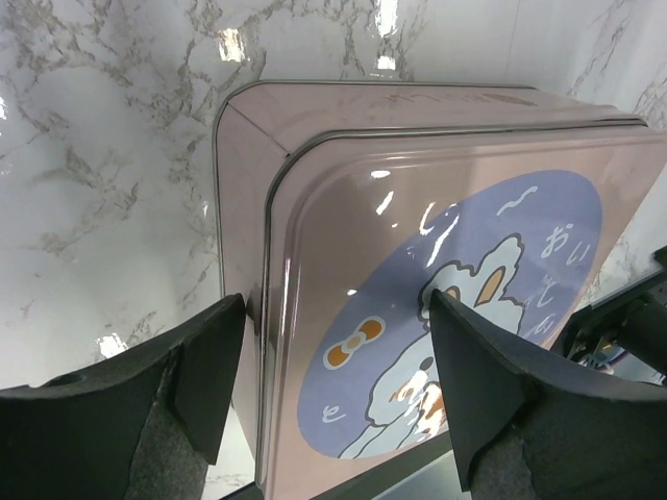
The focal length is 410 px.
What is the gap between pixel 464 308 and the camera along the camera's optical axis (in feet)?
0.409

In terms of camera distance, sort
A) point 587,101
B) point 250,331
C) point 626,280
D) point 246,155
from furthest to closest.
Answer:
point 626,280 → point 587,101 → point 250,331 → point 246,155

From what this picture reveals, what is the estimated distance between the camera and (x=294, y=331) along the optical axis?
12.2cm

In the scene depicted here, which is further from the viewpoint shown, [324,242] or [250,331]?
[250,331]

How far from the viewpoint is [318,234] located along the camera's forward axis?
0.105 m

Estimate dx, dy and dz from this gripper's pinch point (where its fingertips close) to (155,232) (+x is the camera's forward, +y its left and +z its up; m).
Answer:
(0.006, 0.069, 0.026)

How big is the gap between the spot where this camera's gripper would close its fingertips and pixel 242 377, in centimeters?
5.6

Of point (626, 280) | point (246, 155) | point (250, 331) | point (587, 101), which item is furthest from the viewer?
point (626, 280)

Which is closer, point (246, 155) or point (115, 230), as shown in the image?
point (246, 155)

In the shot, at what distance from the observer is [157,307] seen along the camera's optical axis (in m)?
0.172

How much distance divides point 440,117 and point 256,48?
0.067m

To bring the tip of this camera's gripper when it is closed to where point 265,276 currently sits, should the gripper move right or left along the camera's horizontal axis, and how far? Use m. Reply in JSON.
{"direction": "left", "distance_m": 0.020}

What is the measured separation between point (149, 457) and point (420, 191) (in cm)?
8.9

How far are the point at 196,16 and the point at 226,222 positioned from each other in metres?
0.068

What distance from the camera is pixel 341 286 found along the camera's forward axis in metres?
0.121

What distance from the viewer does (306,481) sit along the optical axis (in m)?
0.184

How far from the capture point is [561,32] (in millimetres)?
205

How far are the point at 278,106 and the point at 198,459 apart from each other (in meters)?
0.101

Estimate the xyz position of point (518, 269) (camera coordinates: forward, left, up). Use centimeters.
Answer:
(16.9, -7.4, -0.7)

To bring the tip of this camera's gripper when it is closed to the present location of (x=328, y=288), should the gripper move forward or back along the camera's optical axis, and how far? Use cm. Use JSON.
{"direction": "back", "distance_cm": 3.1}

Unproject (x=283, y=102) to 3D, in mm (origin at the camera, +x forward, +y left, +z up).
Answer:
(129, 18, 47)

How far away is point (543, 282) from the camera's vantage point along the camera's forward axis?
188 millimetres

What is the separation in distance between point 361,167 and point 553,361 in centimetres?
6.1

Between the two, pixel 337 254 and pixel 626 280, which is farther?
pixel 626 280

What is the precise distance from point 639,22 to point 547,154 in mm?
171

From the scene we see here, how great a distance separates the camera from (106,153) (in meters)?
0.134

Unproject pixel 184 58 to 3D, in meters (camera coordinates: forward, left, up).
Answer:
(0.131, 0.050, 0.063)
